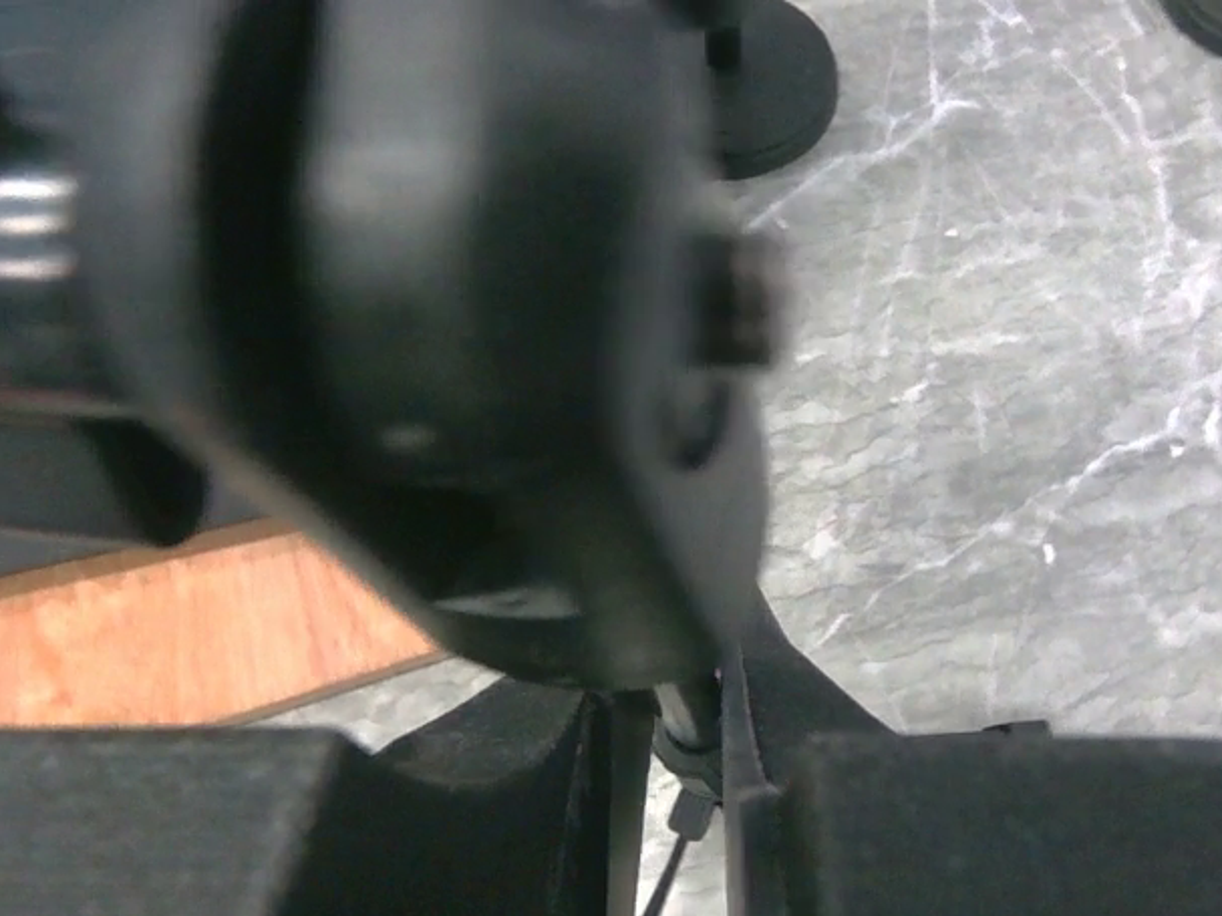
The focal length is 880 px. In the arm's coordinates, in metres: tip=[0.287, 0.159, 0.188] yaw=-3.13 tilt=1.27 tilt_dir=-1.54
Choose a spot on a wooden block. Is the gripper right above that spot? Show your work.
Wooden block: pixel (222, 629)
Spot straight below the gripper: (686, 588)
Error right in the image ≈ -0.189 m
Error up in the image ≈ 0.033 m (measured in the arm's xy plane; from this camera angle, the point appears below the landing spot)
Image right, in the arm's axes = (cos(yaw), sin(yaw)) = (cos(-3.13), sin(-3.13)) = (-1.000, -0.012)
Image up, in the arm's axes = (-sin(yaw), cos(yaw)) = (0.012, -1.000)
Move = error right · image right + error up · image up = -0.189 · (-1.000, -0.012) + 0.033 · (0.012, -1.000) = (0.189, -0.031) m
New position = tip + move = (0.287, 0.159) + (0.189, -0.031) = (0.476, 0.128) m
Length of the move = √(0.189² + (-0.031)²) = 0.192 m
Lined up (within 0.02 m)? 0.192 ≥ 0.02, so no
